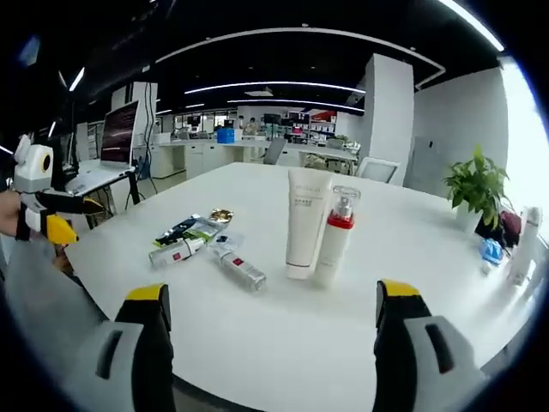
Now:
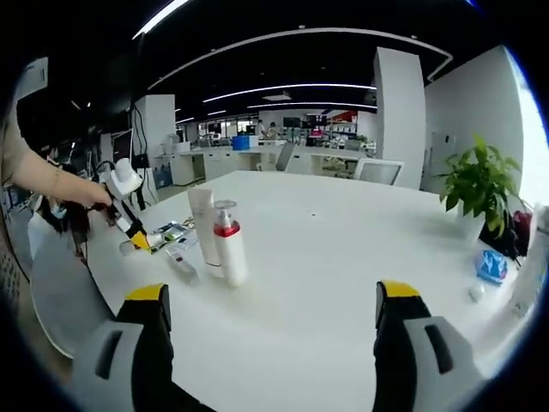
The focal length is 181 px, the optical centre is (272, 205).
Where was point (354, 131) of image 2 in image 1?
[332, 131]
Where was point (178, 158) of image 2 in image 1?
[158, 149]
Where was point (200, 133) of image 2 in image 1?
[176, 126]
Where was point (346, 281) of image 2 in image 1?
[409, 264]
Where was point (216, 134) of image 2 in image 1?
[194, 127]
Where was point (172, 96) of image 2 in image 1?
[155, 85]
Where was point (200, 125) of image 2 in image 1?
[176, 118]
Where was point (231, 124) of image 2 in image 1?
[207, 117]
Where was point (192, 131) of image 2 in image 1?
[168, 124]
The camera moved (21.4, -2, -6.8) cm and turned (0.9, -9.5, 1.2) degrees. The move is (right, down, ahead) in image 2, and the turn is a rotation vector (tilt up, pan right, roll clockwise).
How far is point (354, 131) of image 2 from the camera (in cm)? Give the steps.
Match in image 1: (332, 131)
Lens distortion: too large to triangulate
Estimated depth ≈ 484.6 cm
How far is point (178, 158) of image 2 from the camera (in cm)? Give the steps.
Match in image 1: (158, 149)
Lens distortion: too large to triangulate
Estimated depth ≈ 342.7 cm
